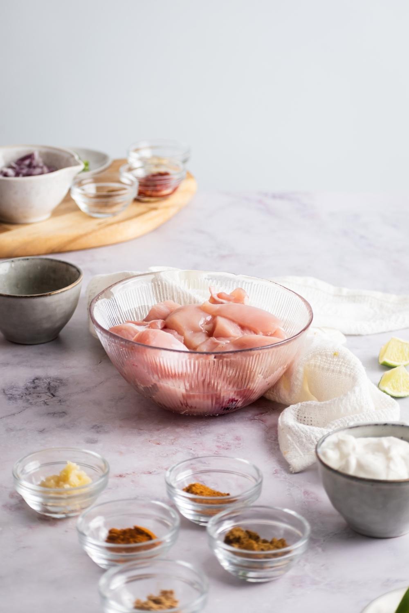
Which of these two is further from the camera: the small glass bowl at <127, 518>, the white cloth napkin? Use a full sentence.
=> From the camera's viewpoint, the farther of the small glass bowl at <127, 518> and the white cloth napkin is the white cloth napkin.
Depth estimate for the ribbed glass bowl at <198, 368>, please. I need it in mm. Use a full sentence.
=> Along the camera's viewing axis, the ribbed glass bowl at <198, 368> is 992 millimetres out.
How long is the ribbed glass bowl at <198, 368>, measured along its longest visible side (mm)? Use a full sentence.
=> The longest side of the ribbed glass bowl at <198, 368> is approximately 184 millimetres.
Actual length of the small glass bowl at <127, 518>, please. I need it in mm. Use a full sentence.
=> Lengthwise, the small glass bowl at <127, 518> comes in at around 79 millimetres.
